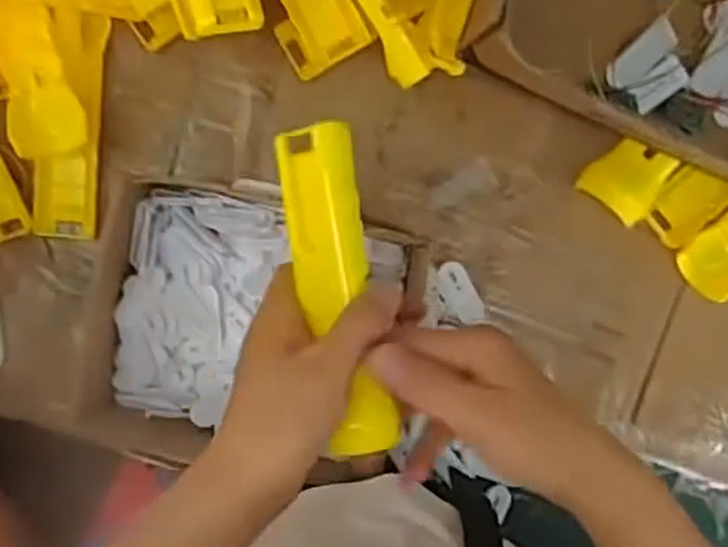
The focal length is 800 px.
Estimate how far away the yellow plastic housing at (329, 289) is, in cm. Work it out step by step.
Edge pixels: (308, 127), (367, 456)
Actual size ≈ 16.6 cm
Size in pixels = sqrt((367 - 308)^2 + (456 - 127)^2) = 334 px
Depth = focal length * actual size / size in pixels = 800 * 16.6 / 334 = 39.8 cm
